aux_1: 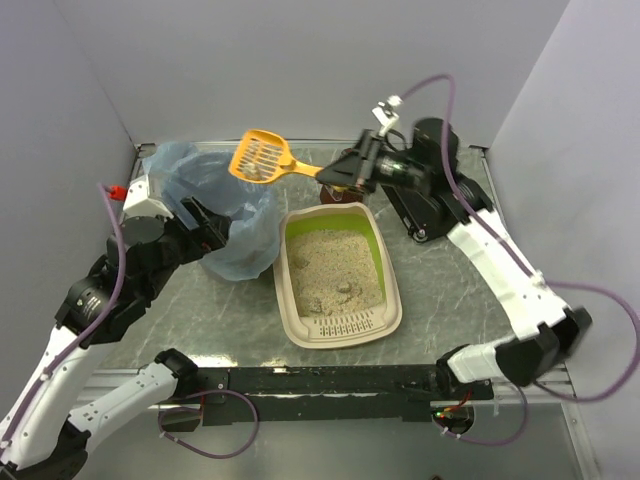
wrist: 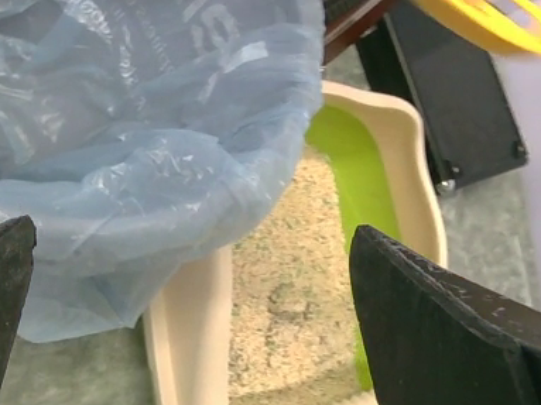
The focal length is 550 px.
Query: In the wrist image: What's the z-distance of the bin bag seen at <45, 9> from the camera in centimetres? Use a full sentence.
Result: As far as I can tell, the bin bag seen at <45, 9> is 38.9 cm from the camera.
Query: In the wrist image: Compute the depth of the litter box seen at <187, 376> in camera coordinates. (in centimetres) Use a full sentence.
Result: The estimated depth of the litter box seen at <187, 376> from the camera is 38.9 cm.
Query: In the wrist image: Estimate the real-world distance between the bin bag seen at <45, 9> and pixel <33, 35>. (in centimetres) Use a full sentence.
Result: The bin bag seen at <45, 9> and pixel <33, 35> sit about 2.8 cm from each other.
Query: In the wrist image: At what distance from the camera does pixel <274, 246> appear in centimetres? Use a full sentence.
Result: Pixel <274, 246> sits 55.9 cm from the camera.
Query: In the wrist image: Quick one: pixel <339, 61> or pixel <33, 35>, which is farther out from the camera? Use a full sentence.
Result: Comparing pixel <339, 61> and pixel <33, 35>, the more distant object is pixel <339, 61>.
